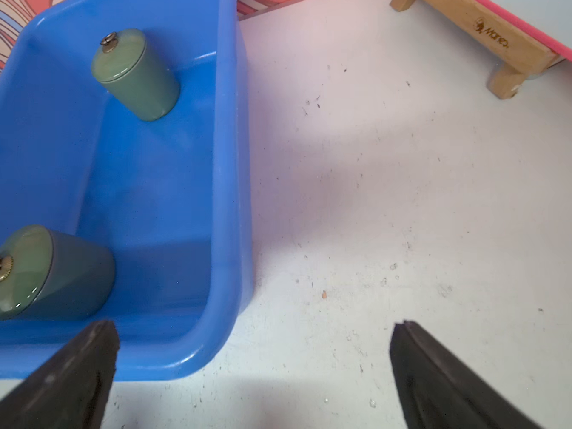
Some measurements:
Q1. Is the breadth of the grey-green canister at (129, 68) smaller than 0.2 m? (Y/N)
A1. Y

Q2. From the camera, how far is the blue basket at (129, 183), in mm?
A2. 383 mm

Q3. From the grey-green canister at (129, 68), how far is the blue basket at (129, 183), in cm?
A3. 13.7 cm

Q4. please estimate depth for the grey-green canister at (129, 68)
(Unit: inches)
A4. 13.7 in

